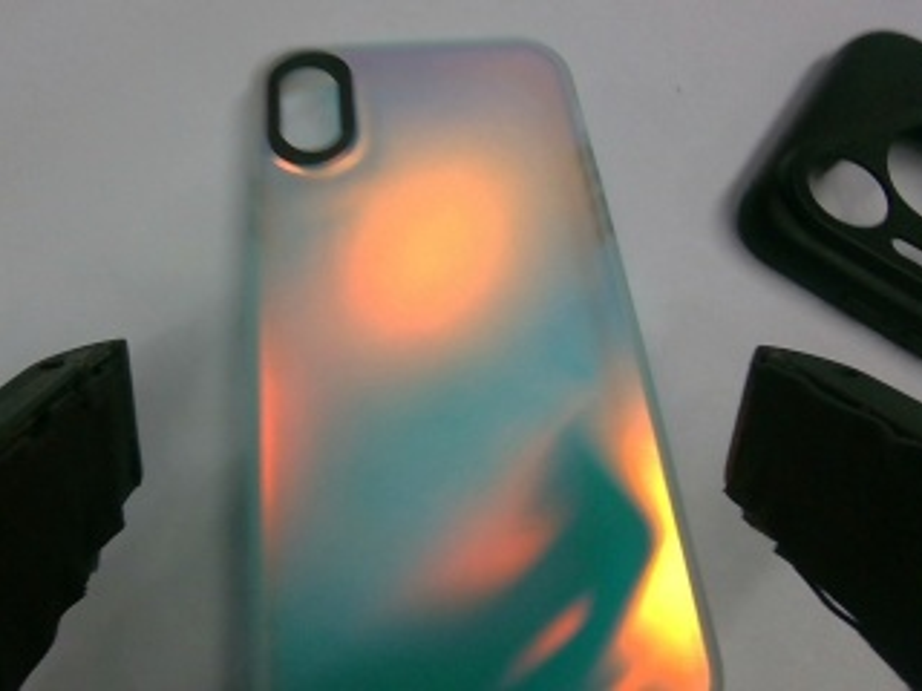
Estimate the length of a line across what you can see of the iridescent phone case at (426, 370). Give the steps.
Physical size ≈ 8.0 cm
Endpoints: (247, 376), (644, 364)
Apparent size = √((644 − 247)² + (376 − 364)²) = 397 px
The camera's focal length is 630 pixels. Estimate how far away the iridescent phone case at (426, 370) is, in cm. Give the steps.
Distance from the camera = focal length × physical size ÷ apparent size = 630 × 8.0 ÷ 397 = 12.7 cm
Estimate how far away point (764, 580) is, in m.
0.11
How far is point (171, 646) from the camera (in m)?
0.10
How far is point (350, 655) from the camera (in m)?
0.10
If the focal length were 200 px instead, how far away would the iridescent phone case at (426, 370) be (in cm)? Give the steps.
Distance from the camera = focal length × physical size ÷ apparent size = 200 × 8.0 ÷ 397 = 4.0 cm
